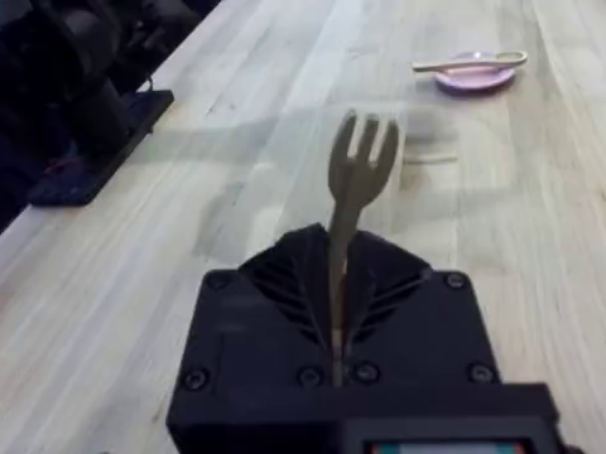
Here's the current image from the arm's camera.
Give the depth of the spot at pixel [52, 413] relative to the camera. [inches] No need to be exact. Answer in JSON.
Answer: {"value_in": 11}
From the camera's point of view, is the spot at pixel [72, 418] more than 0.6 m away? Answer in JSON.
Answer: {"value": false}
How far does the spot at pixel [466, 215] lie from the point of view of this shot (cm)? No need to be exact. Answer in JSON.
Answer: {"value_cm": 33}
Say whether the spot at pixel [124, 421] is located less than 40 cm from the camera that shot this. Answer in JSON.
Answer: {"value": true}
